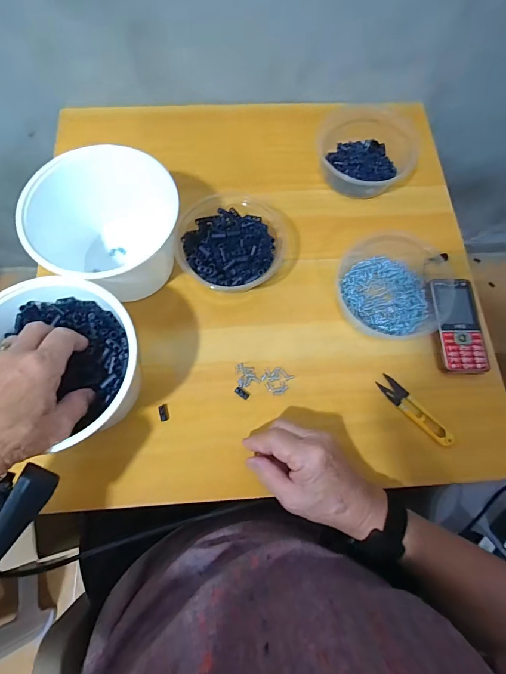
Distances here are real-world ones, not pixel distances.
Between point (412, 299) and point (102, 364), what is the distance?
38.7cm

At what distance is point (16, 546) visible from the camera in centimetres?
61.6

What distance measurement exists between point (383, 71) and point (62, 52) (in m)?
0.485

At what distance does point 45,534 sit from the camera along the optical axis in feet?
2.132

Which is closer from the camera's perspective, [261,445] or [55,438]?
[55,438]

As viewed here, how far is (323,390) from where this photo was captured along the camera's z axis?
1.470ft

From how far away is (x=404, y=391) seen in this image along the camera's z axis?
0.449 meters

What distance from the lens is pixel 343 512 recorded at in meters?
0.345

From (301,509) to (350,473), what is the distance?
2.54 inches

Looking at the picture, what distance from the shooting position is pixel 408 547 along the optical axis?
0.346m

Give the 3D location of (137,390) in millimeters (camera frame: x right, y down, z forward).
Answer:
(-142, 67, 445)

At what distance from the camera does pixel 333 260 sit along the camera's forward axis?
494 millimetres

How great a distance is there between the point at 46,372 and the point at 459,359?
453 millimetres

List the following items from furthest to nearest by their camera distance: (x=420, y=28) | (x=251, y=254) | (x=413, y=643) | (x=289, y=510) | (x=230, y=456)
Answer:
(x=420, y=28), (x=251, y=254), (x=230, y=456), (x=289, y=510), (x=413, y=643)

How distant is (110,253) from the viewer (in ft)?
1.631

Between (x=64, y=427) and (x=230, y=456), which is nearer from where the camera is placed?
(x=64, y=427)

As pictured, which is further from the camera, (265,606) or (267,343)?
(267,343)

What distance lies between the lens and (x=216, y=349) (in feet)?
1.516

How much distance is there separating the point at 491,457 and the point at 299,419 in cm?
23.3

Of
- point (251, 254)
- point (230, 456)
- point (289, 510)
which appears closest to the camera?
point (289, 510)

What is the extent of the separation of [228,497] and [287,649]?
162 millimetres

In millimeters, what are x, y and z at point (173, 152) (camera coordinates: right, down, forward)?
(-133, -308, 603)

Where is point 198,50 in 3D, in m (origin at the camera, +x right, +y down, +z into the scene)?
(-0.080, -0.422, 0.532)
